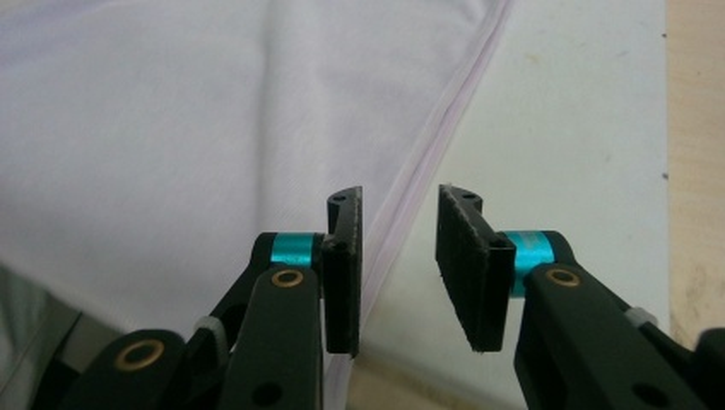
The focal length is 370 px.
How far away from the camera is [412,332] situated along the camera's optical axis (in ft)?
0.435

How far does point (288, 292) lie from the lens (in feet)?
0.212

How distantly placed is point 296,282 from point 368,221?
9.6 centimetres

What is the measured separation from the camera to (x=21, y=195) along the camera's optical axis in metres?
0.185

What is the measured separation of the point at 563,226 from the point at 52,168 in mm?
253

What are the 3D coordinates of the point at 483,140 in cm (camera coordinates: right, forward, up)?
(6.1, 18.6, 3.2)

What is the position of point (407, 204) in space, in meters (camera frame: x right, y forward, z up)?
(0.020, 0.166, 0.000)

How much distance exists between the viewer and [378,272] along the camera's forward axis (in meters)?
0.147

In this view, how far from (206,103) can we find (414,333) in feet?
0.577

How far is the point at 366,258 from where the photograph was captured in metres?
0.152

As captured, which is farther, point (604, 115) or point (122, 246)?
point (604, 115)

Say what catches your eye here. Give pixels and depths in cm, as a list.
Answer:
- cloth [171,128]: 20.6 cm

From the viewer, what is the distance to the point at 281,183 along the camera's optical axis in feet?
0.583

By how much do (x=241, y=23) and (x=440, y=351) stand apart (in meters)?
0.262

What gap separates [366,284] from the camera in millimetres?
145

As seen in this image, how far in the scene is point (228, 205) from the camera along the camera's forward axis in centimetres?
17.1

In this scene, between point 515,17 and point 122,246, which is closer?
point 122,246
